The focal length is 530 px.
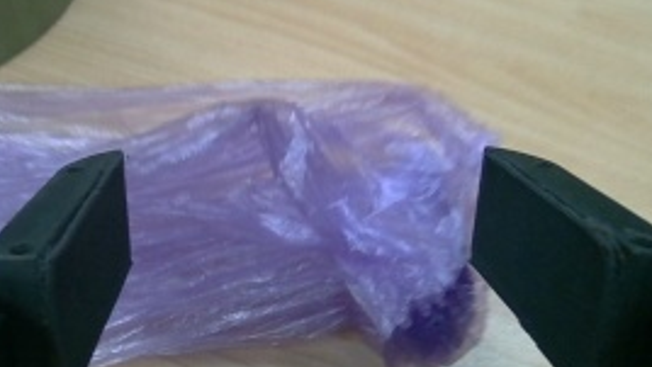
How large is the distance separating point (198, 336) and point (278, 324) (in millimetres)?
22

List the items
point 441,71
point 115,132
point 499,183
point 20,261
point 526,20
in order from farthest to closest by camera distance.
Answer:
1. point 526,20
2. point 441,71
3. point 115,132
4. point 499,183
5. point 20,261

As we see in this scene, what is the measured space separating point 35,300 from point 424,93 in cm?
16.4

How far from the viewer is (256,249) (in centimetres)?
15.1

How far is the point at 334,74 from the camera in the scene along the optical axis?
0.207 metres

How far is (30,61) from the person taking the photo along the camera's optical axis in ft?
0.630

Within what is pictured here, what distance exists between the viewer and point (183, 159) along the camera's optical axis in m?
0.170

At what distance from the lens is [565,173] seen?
0.091 metres

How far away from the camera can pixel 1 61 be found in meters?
0.188

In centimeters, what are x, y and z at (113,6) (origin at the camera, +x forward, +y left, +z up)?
(21.7, 9.4, 7.8)

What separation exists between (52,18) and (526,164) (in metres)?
0.195

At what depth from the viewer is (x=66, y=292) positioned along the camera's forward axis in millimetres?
66

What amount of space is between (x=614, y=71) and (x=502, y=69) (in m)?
0.045

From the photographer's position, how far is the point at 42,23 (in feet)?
0.653

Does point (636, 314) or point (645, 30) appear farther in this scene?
point (645, 30)

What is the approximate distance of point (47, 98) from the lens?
0.593 ft

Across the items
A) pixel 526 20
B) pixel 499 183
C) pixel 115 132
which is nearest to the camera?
pixel 499 183

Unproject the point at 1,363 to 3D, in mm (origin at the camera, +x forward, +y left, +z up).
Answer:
(61, 40, -22)

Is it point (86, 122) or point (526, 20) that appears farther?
point (526, 20)

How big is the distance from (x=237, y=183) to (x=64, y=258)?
0.334 ft

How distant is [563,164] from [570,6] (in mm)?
98

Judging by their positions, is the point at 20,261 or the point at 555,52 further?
the point at 555,52

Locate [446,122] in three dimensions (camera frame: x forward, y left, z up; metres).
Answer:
(0.187, -0.040, 0.021)
